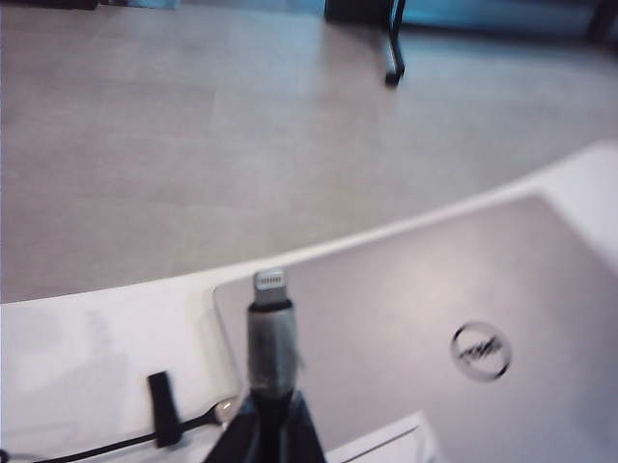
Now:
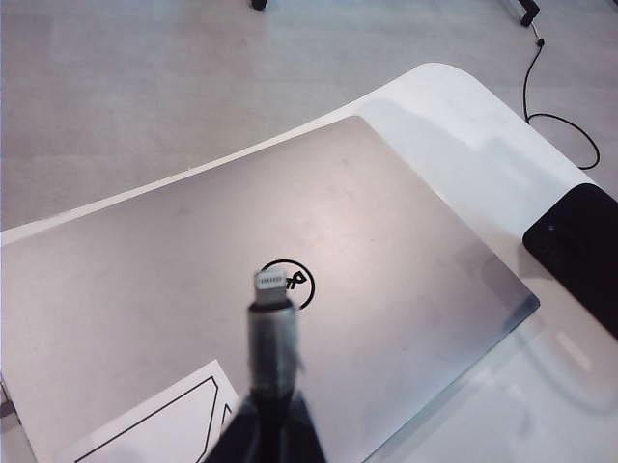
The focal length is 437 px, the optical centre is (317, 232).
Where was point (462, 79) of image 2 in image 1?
out of view
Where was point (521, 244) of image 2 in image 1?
out of view
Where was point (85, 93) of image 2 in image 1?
[236, 154]
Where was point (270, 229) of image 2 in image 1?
[464, 289]
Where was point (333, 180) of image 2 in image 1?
[522, 249]
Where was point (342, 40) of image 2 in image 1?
[470, 115]
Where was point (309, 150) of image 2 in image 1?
[495, 218]
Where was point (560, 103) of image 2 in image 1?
out of view
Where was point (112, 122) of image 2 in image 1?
[255, 181]
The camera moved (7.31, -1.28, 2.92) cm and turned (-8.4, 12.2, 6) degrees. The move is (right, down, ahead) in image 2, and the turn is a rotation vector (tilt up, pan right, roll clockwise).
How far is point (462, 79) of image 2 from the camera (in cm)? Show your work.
Match in image 1: out of view, so can't triangulate
Estimated depth ≈ 51.3 cm
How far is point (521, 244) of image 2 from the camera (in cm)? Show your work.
Match in image 1: out of view, so can't triangulate
Estimated depth ≈ 38.8 cm
